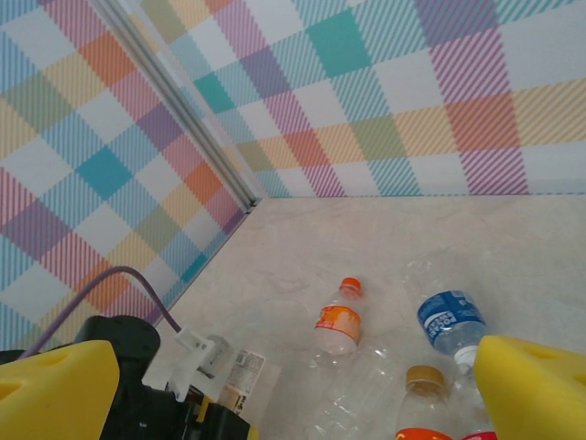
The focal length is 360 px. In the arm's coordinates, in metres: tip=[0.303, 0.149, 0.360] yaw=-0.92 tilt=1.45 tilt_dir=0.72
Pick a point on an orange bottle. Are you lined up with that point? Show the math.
Orange bottle: pixel (338, 321)
Going straight down, the gripper lands: below the image
Offset right in the image: about -0.082 m
Offset up in the image: about 0.265 m
Image right, in the arm's axes = (cos(yaw), sin(yaw)) = (cos(-0.92), sin(-0.92)) = (0.606, -0.796)
Image up, in the arm's axes = (-sin(yaw), cos(yaw)) = (0.796, 0.606)
Move = offset right * image right + offset up * image up = -0.082 * (0.606, -0.796) + 0.265 * (0.796, 0.606) = (0.161, 0.226) m
Goal = tip + move = (0.303, 0.149) + (0.161, 0.226) = (0.464, 0.375) m
Distance to move = sqrt(0.161^2 + 0.226^2) = 0.277 m
Lined up (within 0.02 m)? 0.277 >= 0.02, so no
